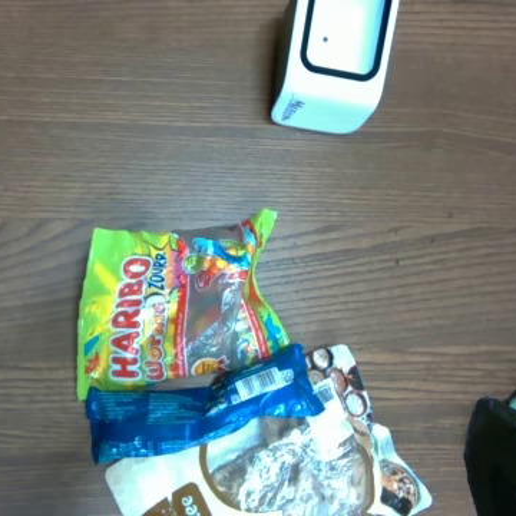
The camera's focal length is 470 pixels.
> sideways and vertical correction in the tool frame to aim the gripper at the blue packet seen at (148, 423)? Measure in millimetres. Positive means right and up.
(-51, -201)
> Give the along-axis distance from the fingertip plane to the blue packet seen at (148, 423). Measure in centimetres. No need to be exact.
20
